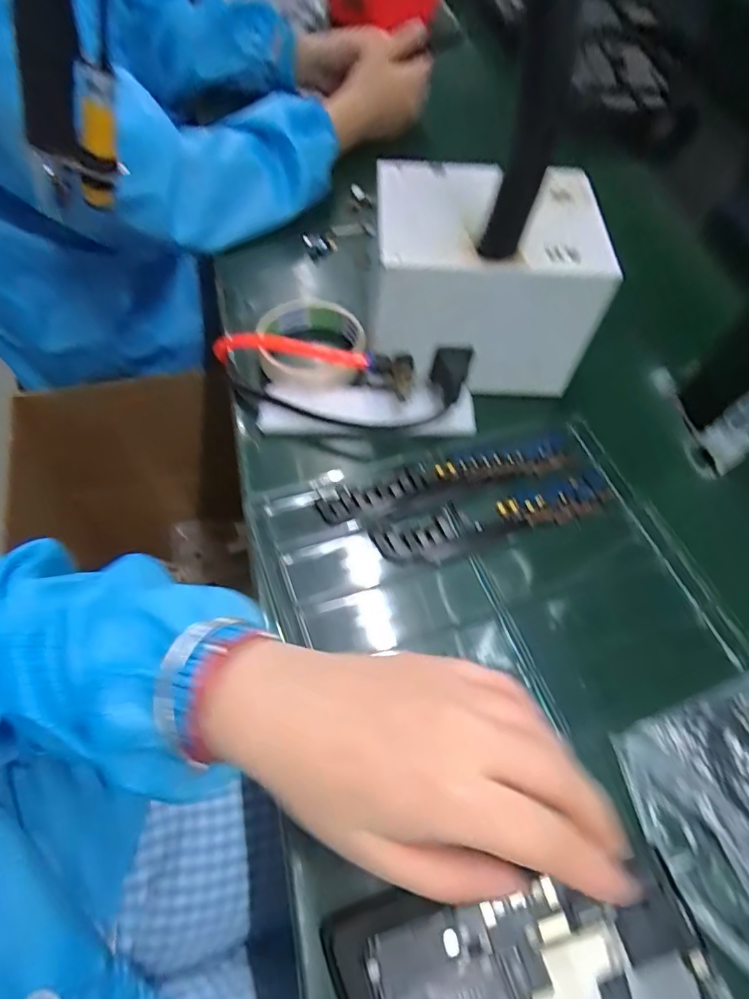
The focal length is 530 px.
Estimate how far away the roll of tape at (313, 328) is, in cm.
42.3
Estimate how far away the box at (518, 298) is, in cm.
39.5
